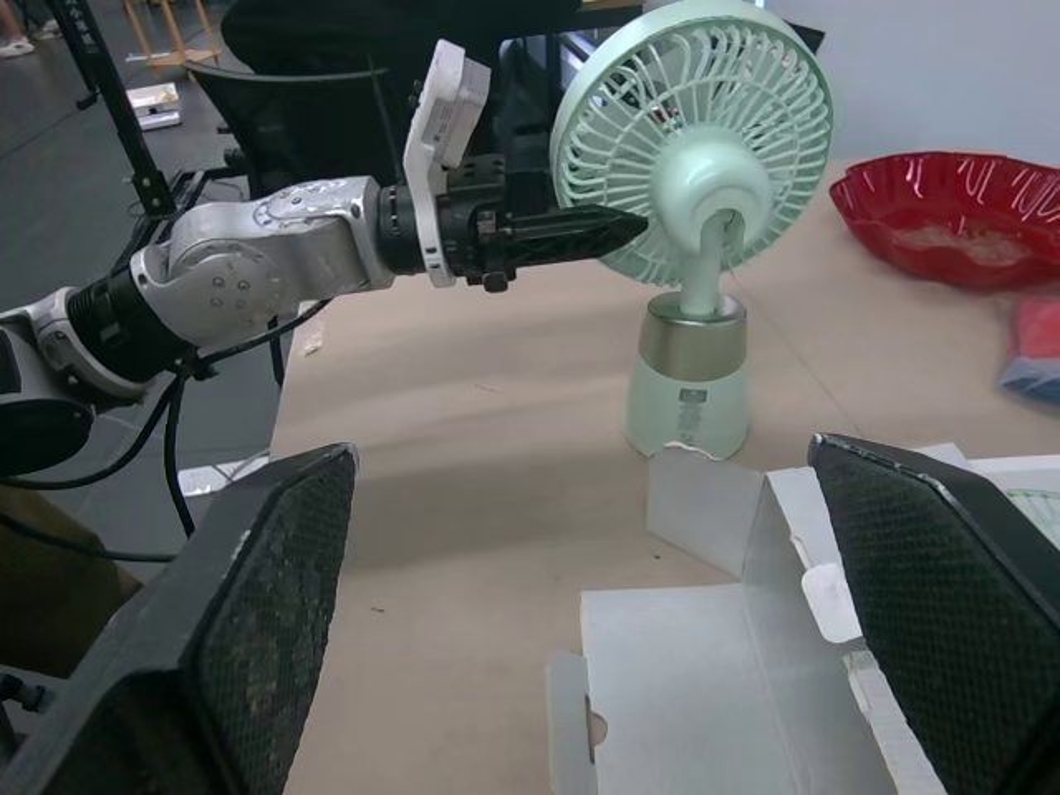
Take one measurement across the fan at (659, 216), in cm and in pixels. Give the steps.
Actual span ≈ 11.8 cm
Endpoints: (555, 186), (764, 248)
Span in the image = √((764 − 555)² + (248 − 186)²) = 218 px
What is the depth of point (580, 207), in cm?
33.2
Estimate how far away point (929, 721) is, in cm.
7.2
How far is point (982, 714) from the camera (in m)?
0.064
